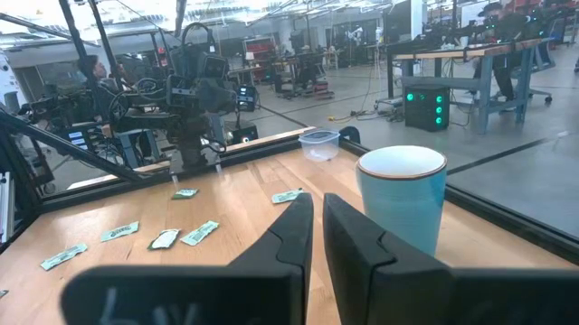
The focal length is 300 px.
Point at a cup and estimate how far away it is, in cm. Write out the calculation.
Pixel: (401, 171)
Edge pixels: (362, 195), (443, 202)
Span in the image = √((443 - 362)² + (202 - 195)²) = 81 px
Real span ≈ 8.4 cm
Distance = focal length × real span / span in the image = 300 × 8.4 / 81 = 31.1 cm
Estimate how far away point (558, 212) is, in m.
1.593
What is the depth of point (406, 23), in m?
3.370
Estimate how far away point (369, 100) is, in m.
4.482
